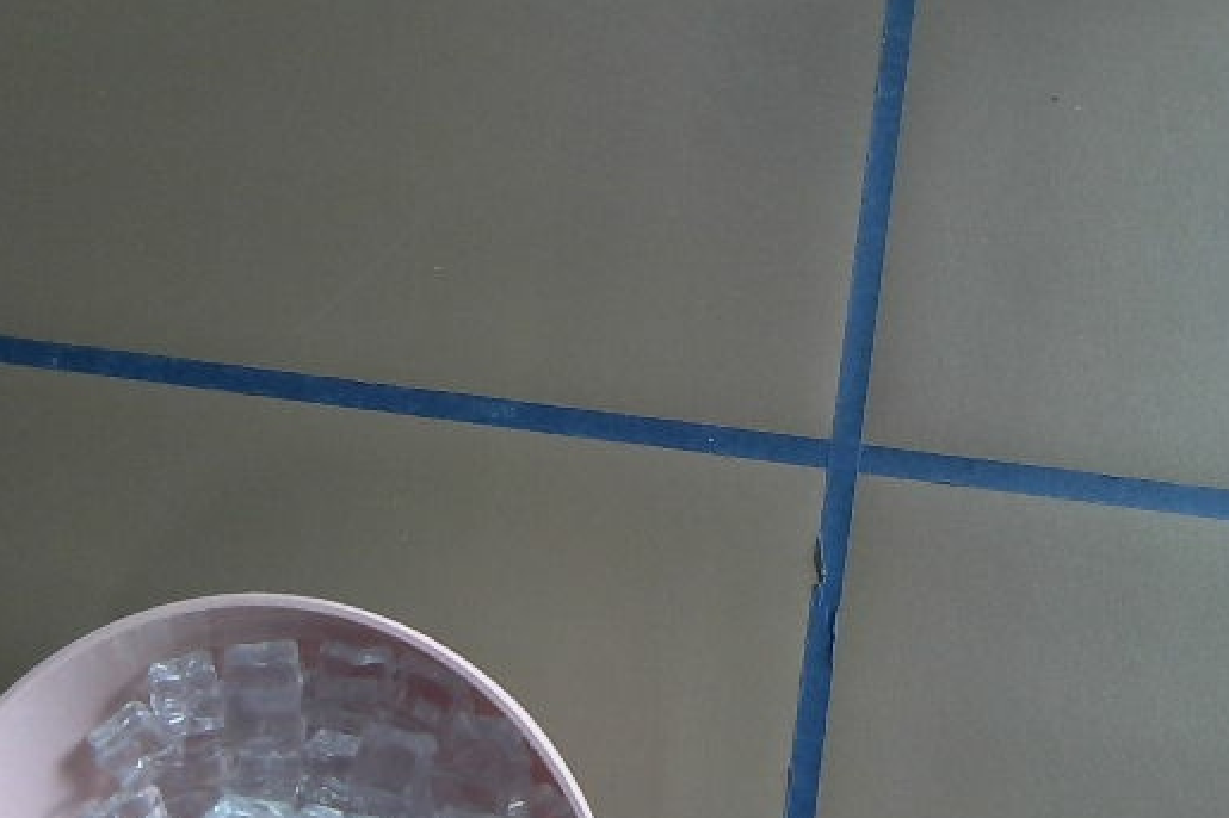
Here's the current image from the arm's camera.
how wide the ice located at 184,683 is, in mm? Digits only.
21
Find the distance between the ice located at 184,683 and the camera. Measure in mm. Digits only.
335
